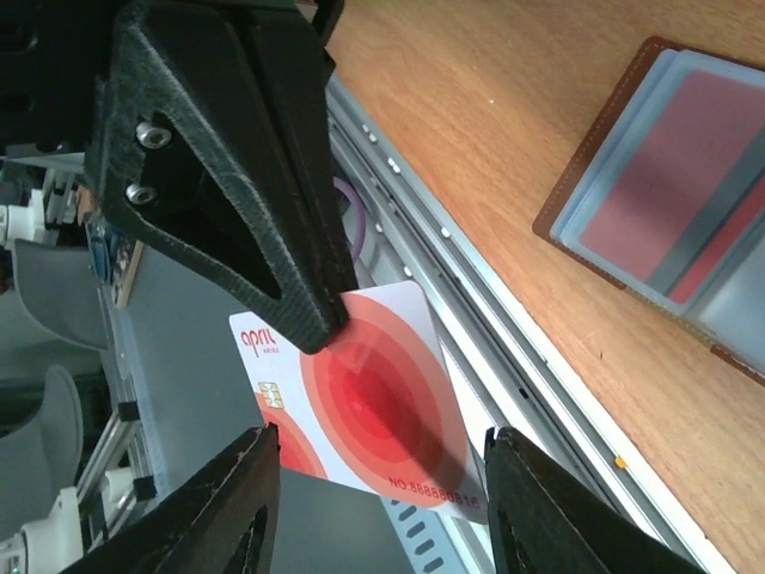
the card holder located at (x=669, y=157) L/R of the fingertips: right
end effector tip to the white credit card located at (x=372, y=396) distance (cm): 1.7
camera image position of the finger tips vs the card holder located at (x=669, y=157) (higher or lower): lower
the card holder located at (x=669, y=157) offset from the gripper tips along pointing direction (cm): 13.3
